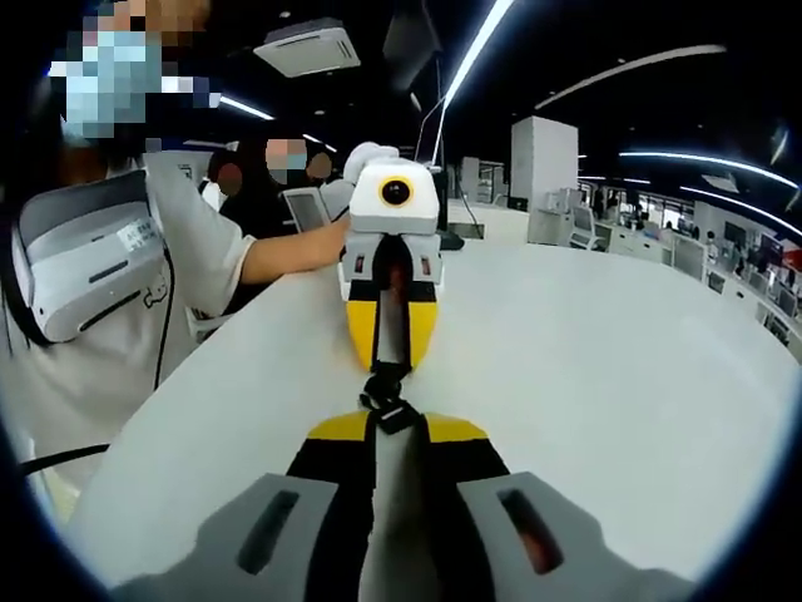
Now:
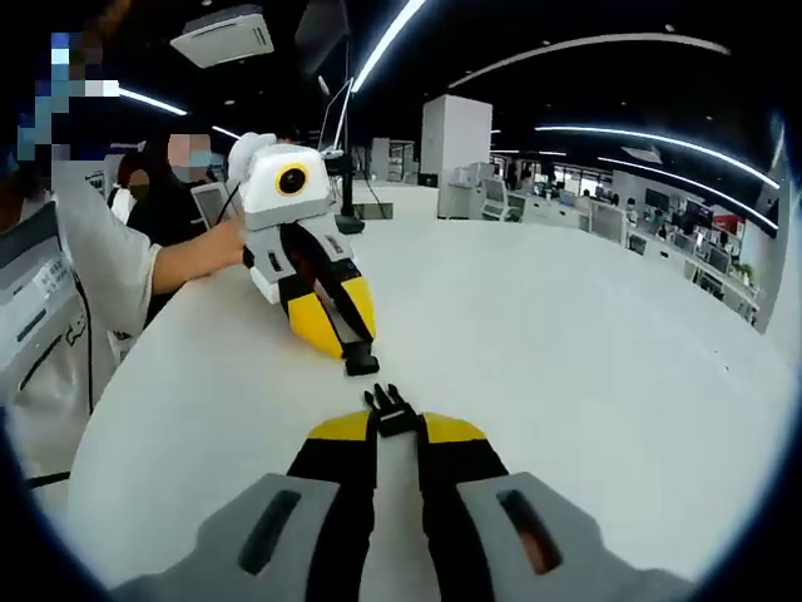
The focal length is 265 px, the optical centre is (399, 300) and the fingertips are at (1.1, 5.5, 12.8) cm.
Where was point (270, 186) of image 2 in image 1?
[373, 194]
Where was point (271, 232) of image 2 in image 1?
[371, 238]
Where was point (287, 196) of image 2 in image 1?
[390, 206]
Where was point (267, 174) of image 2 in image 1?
[371, 183]
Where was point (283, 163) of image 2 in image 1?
[387, 174]
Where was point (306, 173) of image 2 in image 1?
[411, 186]
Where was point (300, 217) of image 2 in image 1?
[404, 230]
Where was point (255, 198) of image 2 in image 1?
[357, 204]
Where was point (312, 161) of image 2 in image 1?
[418, 174]
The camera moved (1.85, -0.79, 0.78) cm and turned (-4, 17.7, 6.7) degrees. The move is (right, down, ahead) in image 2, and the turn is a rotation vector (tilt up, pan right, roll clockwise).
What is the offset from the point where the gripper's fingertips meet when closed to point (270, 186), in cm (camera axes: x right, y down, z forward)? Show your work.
Same point in image 1: (373, 194)
Lens distortion: too large to triangulate
Depth ≈ 17.6 cm
Right of the camera ≈ -10.2 cm
Down from the camera ≈ -9.0 cm
From the fingertips = (right, down, depth) - fingertips = (-10.2, -9.0, 17.6) - (1.1, 5.5, 12.8) = (-11.3, -14.5, 4.8) cm
Is that point where the fingertips would close? no
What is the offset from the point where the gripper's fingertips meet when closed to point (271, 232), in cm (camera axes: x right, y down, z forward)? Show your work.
Same point in image 1: (371, 238)
Lens distortion: too large to triangulate
Depth ≈ 20.3 cm
Right of the camera ≈ -11.0 cm
Down from the camera ≈ -5.8 cm
From the fingertips = (right, down, depth) - fingertips = (-11.0, -5.8, 20.3) - (1.1, 5.5, 12.8) = (-12.1, -11.3, 7.5) cm
Is that point where the fingertips would close? no
